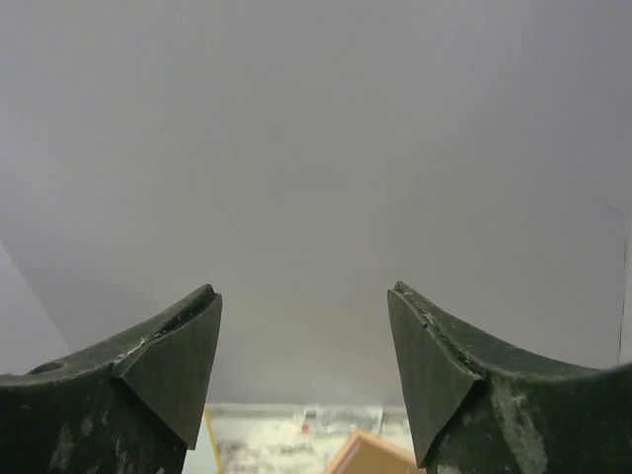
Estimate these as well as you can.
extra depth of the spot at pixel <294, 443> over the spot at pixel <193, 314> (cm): 66.7
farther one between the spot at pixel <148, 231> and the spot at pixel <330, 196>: spot at pixel <148, 231>
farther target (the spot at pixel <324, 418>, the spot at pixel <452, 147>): spot at pixel <324, 418>
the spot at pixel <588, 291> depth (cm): 63.3
